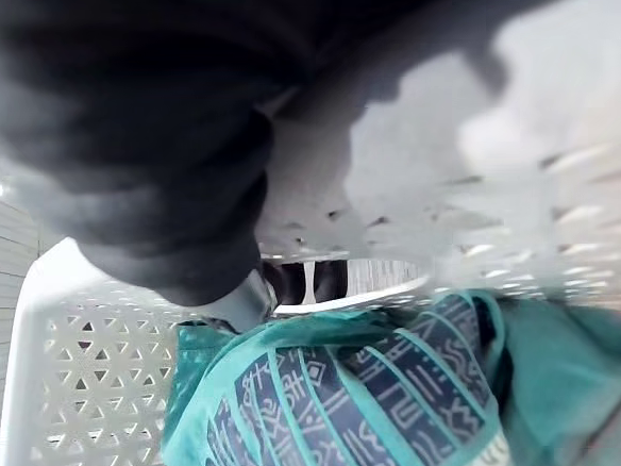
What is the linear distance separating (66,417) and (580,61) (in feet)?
0.842

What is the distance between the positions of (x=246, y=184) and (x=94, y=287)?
13.3 centimetres

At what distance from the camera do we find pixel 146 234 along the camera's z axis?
0.195 ft

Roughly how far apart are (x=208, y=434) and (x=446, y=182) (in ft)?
0.507

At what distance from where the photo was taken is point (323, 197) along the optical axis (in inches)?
3.19

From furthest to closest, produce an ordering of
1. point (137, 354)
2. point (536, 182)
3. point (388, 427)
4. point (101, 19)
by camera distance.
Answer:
point (137, 354), point (388, 427), point (536, 182), point (101, 19)

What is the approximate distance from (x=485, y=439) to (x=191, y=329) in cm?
18.1

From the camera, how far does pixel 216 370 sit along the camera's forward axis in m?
0.155

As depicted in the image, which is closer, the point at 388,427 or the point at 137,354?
the point at 388,427

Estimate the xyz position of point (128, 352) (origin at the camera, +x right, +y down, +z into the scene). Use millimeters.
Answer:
(-116, 76, 202)

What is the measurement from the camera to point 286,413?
11.6 centimetres

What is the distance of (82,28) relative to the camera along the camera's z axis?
34 mm

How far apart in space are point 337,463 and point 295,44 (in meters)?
0.120

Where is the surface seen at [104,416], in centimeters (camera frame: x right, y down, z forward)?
(-12.5, 11.2, 19.2)

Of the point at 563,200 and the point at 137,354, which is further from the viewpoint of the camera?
the point at 137,354

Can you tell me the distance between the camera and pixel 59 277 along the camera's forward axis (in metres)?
0.154

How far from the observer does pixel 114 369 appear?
0.197m

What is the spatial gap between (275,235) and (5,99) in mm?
71

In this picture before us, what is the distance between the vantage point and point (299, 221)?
3.71 inches

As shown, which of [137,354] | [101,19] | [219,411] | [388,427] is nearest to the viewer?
[101,19]

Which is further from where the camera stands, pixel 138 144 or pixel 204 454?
pixel 204 454

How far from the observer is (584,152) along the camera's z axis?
59 millimetres

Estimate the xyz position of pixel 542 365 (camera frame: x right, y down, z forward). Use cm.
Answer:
(11.1, 6.4, 15.3)
